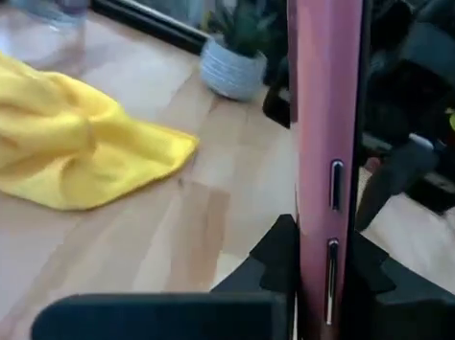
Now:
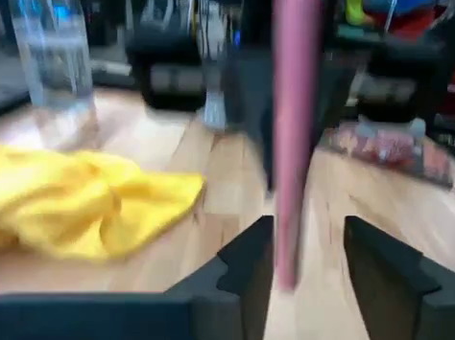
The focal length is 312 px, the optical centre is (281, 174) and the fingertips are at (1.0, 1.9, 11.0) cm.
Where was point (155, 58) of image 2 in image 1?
out of view
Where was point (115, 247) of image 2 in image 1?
[77, 196]
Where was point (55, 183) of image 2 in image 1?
[16, 98]
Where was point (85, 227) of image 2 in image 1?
[45, 163]
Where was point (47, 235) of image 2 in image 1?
out of view
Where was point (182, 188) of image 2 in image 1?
[171, 145]
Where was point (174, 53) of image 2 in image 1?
out of view
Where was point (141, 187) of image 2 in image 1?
[122, 131]
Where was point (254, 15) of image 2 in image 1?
out of view
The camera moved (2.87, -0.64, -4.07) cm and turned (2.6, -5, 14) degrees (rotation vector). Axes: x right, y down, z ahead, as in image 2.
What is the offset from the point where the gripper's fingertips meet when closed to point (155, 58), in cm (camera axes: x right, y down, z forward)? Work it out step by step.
Match in image 1: out of view, so can't triangulate
Depth by eye ≈ 17.3 cm
Right of the camera = (x − centre x) × depth / focal length = (155 − 281) × 17.3 / 312 = -7.0 cm
Down from the camera = (y − centre y) × depth / focal length = (58 − 174) × 17.3 / 312 = -6.4 cm
From the fingertips = (right, down, depth) − fingertips = (-7.0, -6.4, 17.3) − (1.0, 1.9, 11.0) = (-8.0, -8.3, 6.3) cm
Between the fingers? no
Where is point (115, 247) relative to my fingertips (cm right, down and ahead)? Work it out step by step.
Match in image 1: (77, 196)
Lens distortion: small
Corrected for the turn = (77, 196) rotated by (-2.6, 5, -14) degrees = (125, 252)
Disparity in x = 125 − 115 = 10 px
Pixels from centre = 125 − 281 = -156 px
Depth = (focal length × move right − pixels from centre × move ahead) / disparity = (312 × 2.87 − (-156) × (-4.07)) / 10 = (895.44 − 634.92) / 10 = 260.52 / 10 = 26.1 cm
Right of the camera = (x − centre x) × depth / focal length = (115 − 281) × 26.1 / 312 = -13.9 cm
Down from the camera = (y − centre y) × depth / focal length = (247 − 174) × 26.1 / 312 = 6.1 cm
From the fingertips = (right, down, depth) − fingertips = (-13.9, 6.1, 26.1) − (1.0, 1.9, 11.0) = (-14.9, 4.2, 15.1) cm
Between the fingers? no
